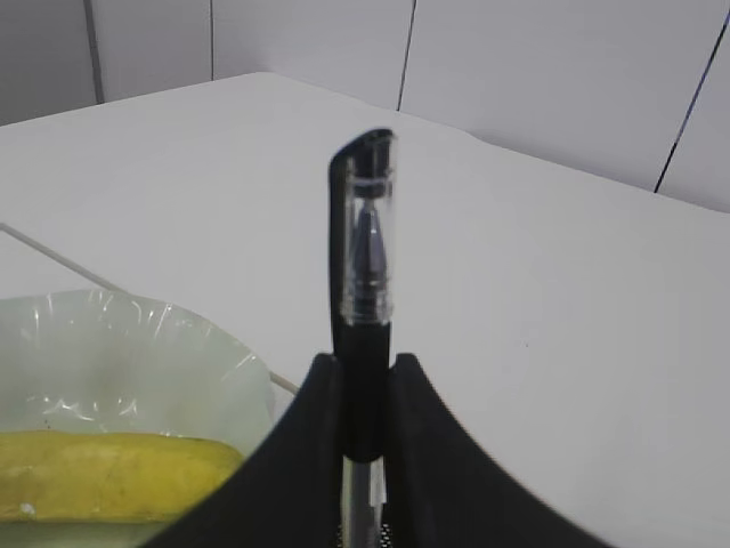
Depth reading at the surface at 626,206?
Approximately 69.0 centimeters.
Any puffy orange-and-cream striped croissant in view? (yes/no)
No.
At which pixel can you see a pen, and how far away, in cm? Answer 'missing' if you can't see it.
363,309, 10.7 centimeters
Tell which is farther away: the surface at 56,327 or the surface at 456,186.
The surface at 456,186.
